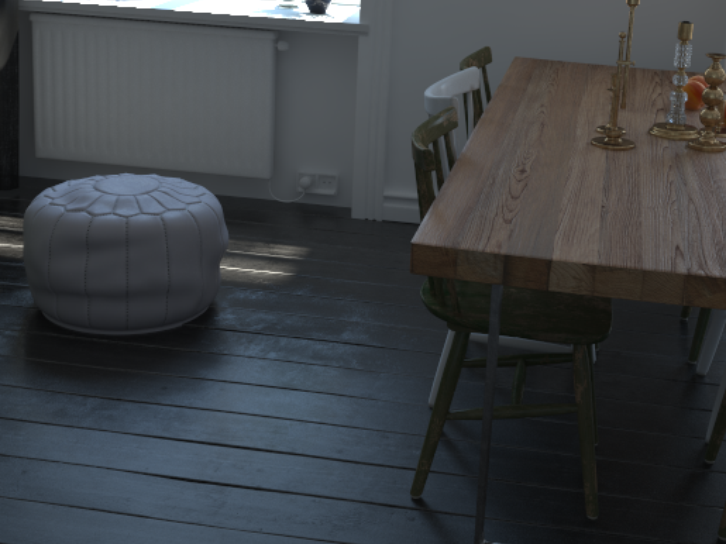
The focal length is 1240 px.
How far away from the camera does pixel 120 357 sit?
3.57 meters

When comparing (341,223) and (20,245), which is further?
(341,223)

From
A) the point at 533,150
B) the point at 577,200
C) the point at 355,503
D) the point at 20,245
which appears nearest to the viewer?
the point at 577,200

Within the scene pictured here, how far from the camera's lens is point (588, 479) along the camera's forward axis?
279 centimetres

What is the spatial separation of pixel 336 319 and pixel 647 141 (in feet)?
3.84

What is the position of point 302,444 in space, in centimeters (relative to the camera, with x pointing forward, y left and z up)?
(310, 15, -42)

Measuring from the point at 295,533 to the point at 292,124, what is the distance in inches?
98.6

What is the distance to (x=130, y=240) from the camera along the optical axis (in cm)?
359

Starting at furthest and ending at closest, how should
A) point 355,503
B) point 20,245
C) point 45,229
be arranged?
point 20,245, point 45,229, point 355,503

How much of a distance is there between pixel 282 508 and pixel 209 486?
0.19 m

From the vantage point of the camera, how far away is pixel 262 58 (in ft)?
15.7

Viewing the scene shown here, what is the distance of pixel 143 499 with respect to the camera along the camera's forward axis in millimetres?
2844

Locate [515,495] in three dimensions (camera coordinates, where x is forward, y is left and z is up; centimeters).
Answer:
(290, -35, -51)

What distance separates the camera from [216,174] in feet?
16.4

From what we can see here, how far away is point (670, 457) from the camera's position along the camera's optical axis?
3098 mm

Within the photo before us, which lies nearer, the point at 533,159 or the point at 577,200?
the point at 577,200

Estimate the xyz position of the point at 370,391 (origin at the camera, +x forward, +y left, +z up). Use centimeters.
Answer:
(340, -2, -32)

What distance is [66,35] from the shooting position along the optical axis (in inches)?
194

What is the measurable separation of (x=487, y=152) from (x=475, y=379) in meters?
0.77

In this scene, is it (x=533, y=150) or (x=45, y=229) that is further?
(x=45, y=229)

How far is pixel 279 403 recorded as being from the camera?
3310mm

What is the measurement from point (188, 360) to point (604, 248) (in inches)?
61.6

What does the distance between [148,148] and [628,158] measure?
2.51m
